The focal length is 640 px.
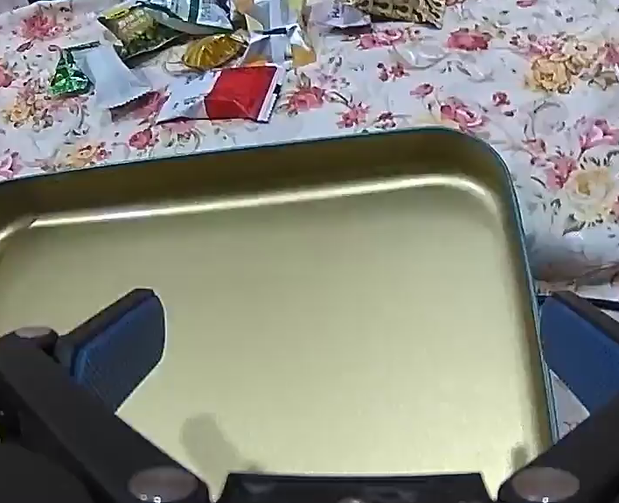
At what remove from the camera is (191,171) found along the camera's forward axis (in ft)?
1.110

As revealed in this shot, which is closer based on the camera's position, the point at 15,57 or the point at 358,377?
the point at 358,377

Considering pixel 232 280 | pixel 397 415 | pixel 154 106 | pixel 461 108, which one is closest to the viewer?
pixel 397 415

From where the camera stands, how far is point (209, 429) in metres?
0.271

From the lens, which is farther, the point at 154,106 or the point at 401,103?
the point at 154,106

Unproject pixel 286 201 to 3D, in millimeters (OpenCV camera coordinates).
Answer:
(-12, -25, 333)

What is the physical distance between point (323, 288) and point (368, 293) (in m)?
0.021

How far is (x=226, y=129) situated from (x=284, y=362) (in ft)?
0.530

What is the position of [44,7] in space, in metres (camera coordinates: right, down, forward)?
(-0.246, -0.212, 0.530)

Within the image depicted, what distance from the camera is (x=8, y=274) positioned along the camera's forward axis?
0.350 metres

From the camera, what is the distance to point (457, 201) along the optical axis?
1.006ft

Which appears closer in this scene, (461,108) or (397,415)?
(397,415)

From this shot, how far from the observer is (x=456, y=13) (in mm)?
401

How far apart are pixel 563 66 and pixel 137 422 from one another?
0.971 feet

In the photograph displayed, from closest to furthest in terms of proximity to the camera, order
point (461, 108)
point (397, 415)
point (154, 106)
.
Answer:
point (397, 415) → point (461, 108) → point (154, 106)

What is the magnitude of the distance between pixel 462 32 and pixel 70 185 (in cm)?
25.6

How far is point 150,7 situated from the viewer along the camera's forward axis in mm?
434

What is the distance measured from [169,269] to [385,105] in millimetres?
152

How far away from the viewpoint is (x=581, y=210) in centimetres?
29.0

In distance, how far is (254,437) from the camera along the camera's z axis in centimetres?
26.4

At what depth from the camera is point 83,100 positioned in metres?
0.439

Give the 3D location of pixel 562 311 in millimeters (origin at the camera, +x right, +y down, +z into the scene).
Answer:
(48, 13, 119)

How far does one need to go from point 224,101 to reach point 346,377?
0.190 metres
